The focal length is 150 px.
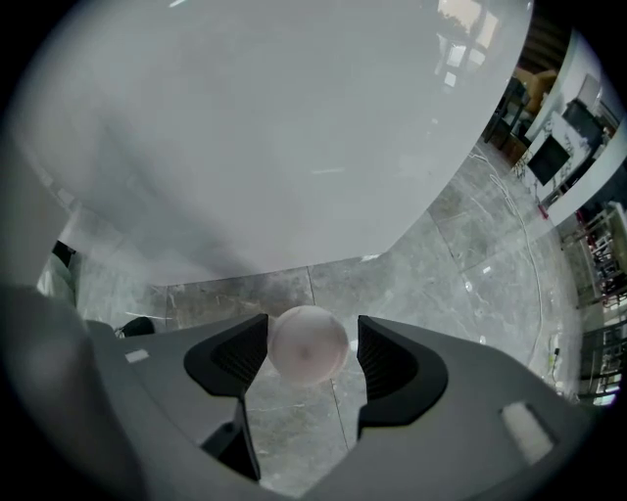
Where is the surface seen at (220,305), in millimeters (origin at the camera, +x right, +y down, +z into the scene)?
(-211, 139, 287)

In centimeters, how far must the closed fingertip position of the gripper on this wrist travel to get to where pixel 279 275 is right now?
22.2

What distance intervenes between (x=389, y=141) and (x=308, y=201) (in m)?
0.088

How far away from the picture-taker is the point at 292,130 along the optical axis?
0.079m

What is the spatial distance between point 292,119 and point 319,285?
288 mm

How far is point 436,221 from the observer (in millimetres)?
372

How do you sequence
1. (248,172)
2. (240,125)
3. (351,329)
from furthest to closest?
(351,329)
(248,172)
(240,125)

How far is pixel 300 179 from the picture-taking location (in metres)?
0.116

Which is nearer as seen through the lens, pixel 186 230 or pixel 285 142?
pixel 285 142

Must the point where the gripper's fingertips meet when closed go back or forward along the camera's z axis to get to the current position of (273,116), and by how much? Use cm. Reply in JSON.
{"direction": "back", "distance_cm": 3.6}

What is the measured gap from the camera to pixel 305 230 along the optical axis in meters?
0.189

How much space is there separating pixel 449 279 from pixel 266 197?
1.469ft

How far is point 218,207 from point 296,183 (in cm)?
7.7

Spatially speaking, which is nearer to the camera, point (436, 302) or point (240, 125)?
point (240, 125)

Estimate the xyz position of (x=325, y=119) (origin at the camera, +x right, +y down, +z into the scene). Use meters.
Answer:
(0.007, -0.078, 0.076)

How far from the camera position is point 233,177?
0.100 m

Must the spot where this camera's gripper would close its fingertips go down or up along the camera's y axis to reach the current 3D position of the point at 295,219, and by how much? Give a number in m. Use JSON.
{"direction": "up", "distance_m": 0.081}

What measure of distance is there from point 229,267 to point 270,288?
9.8 cm

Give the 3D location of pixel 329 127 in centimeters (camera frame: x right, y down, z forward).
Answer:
(1.0, -7.6, 8.1)

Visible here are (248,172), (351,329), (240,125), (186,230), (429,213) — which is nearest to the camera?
(240,125)

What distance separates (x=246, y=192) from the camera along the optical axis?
116 millimetres

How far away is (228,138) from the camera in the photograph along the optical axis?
0.241ft

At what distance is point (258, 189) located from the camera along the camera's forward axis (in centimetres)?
11.6

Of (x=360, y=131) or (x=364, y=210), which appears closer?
(x=360, y=131)

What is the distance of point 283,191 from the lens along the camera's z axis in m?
0.124

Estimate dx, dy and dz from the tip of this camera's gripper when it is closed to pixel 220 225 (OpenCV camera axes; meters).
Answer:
(-0.096, -0.074, 0.039)

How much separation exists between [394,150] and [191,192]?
17.2 centimetres
